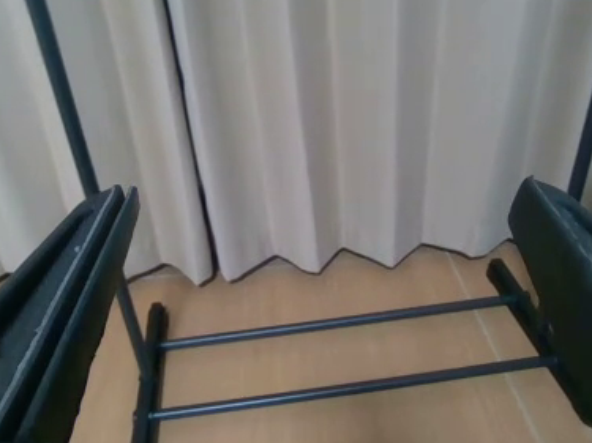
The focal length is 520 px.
From the look of it, the point at (513, 410) is 89 centimetres from the camera.
In camera coordinates, the point at (261, 349) has a depth of 103 centimetres.
The distance from the camera to the point at (586, 96) comes out to 97 centimetres.
In this photo, of the point at (123, 426) and the point at (150, 260), the one closer to the camera is the point at (123, 426).
